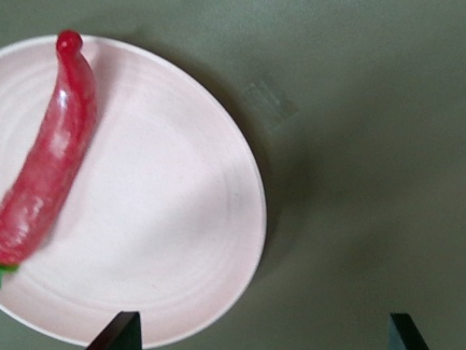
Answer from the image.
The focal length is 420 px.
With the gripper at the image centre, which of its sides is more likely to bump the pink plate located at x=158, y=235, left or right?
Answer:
Left.
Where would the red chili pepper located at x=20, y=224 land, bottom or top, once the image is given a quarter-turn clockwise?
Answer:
Top.
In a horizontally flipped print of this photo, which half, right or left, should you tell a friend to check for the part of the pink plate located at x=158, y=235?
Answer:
Right.
